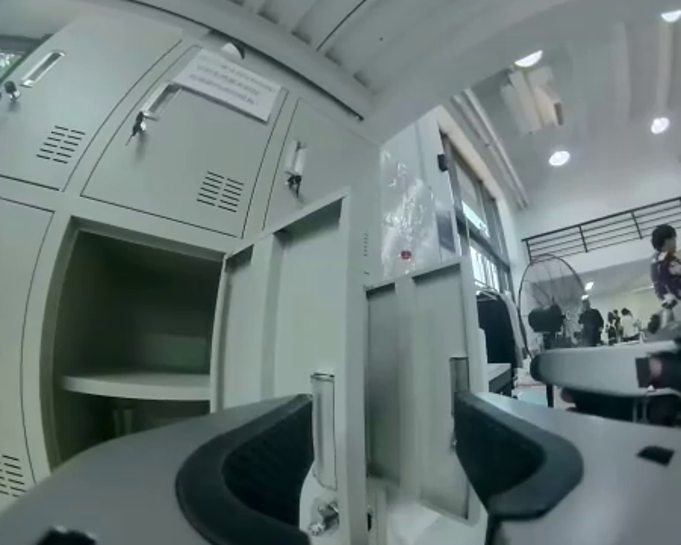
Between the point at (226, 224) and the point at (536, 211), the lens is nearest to the point at (226, 224).
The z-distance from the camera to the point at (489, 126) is 338cm.
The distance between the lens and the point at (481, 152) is 386cm.
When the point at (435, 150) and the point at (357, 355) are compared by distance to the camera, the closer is the point at (357, 355).
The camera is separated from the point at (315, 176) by 50cm.
